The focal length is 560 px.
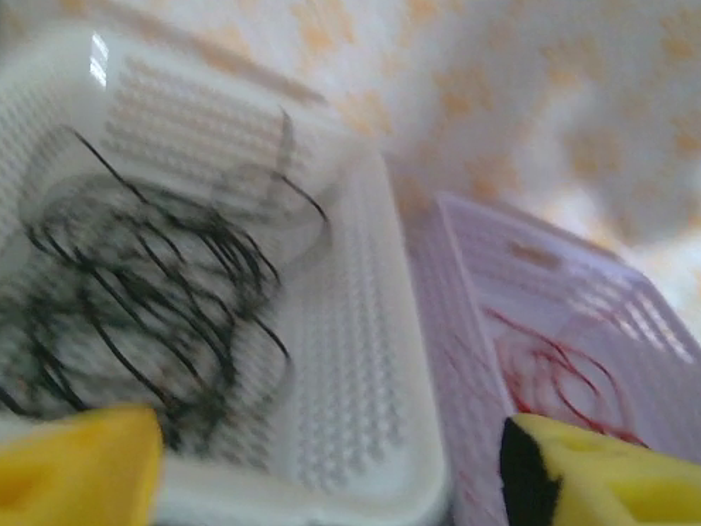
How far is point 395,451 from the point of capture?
0.835 ft

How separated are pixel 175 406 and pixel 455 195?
320 millimetres

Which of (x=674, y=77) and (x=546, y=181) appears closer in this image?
(x=674, y=77)

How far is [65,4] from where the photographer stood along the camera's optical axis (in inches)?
18.74

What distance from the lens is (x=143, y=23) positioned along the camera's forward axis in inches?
19.06

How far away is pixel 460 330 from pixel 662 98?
30.3cm

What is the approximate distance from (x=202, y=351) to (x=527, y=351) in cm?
30.9

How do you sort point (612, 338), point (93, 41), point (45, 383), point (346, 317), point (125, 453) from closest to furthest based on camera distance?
point (125, 453) < point (45, 383) < point (346, 317) < point (93, 41) < point (612, 338)

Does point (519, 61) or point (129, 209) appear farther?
point (519, 61)

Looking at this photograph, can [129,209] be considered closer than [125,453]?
No

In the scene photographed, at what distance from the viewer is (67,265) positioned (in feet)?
1.113

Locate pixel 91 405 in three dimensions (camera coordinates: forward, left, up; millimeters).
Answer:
(287, 136, -75)

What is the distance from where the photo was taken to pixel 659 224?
0.583m

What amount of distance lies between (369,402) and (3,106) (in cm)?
27.1

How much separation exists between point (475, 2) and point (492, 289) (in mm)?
270

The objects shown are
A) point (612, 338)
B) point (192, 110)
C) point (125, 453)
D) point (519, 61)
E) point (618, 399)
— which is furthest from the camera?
point (612, 338)

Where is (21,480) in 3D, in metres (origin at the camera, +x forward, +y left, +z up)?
(0.072, 0.043, -0.029)

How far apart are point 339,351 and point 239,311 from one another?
8.6 cm

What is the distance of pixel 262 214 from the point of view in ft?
1.549

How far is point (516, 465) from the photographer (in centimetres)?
8.8

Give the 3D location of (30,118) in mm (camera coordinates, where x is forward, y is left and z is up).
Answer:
(349, 210, 95)

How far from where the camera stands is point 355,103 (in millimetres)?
521

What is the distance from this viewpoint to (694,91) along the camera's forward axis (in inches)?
19.82
